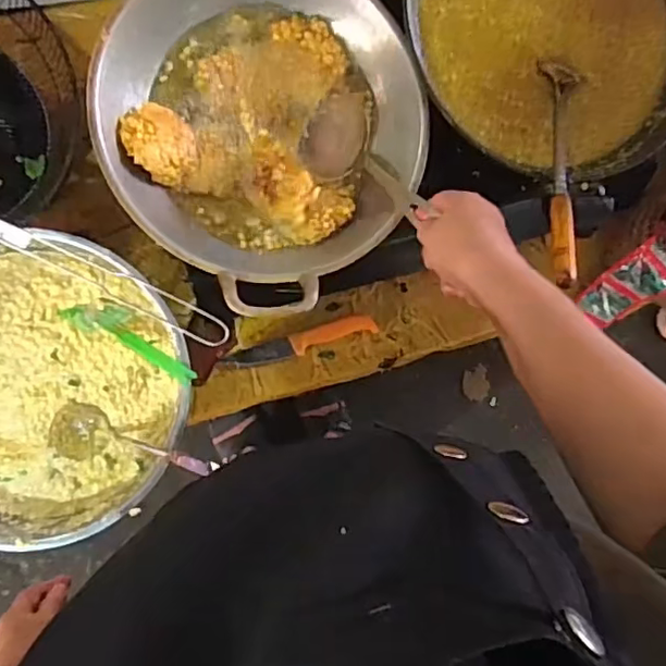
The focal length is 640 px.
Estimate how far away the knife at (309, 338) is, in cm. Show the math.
Edges: (226, 365), (374, 320)
True span across the view ≈ 23.0 cm
Span in pixels = √((374 − 226)² + (365 − 320)²) = 155 px
Depth = focal length × true span ÷ span in pixels = 640 × 23.0 ÷ 155 = 95.0 cm
